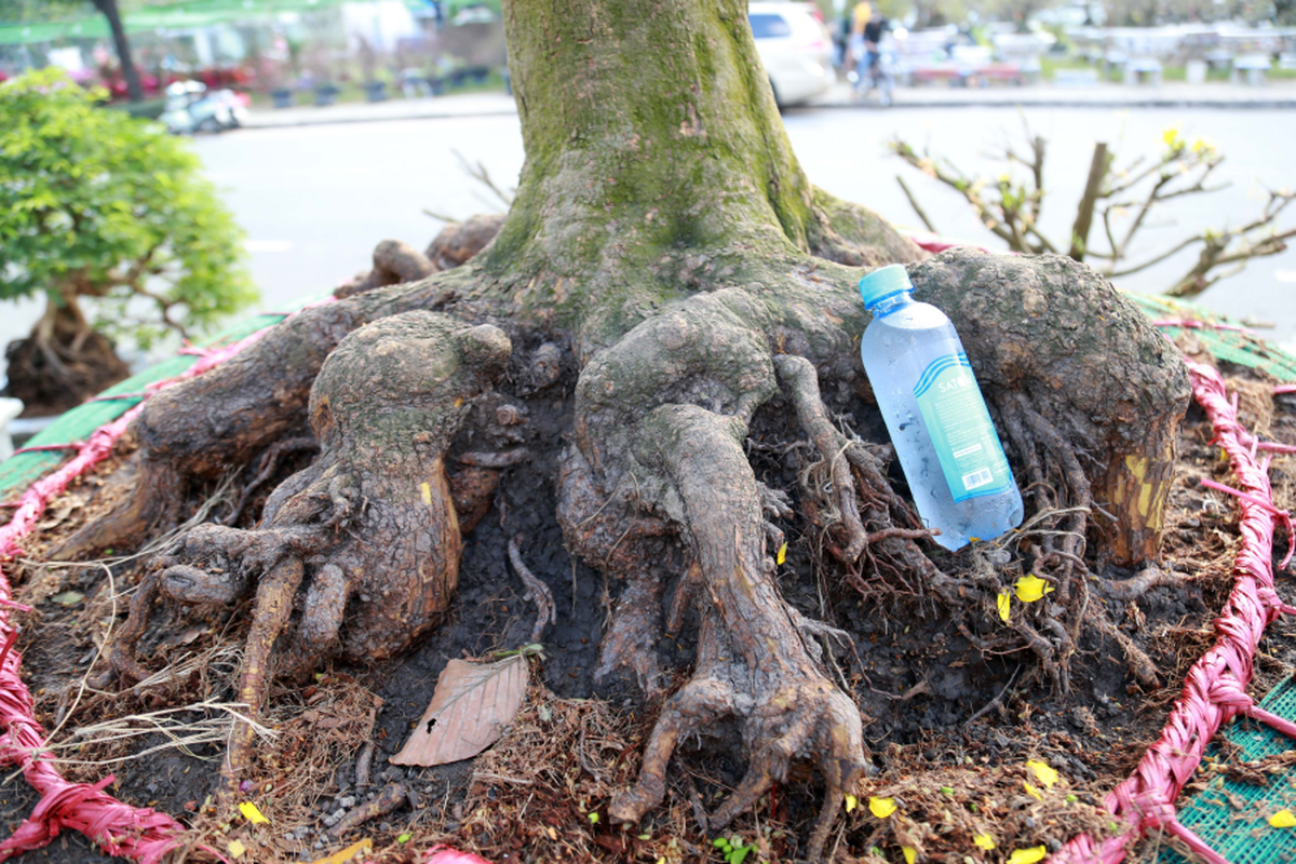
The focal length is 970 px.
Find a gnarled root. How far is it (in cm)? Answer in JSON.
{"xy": [343, 514], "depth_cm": 64.9}
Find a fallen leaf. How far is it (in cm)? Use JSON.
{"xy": [467, 712], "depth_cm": 61.4}
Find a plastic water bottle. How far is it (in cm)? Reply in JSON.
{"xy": [934, 415], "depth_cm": 65.5}
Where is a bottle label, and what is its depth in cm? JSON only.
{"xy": [961, 429], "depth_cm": 64.7}
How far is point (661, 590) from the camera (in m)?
0.66
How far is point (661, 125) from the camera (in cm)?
78.0
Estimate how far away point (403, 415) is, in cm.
68.2
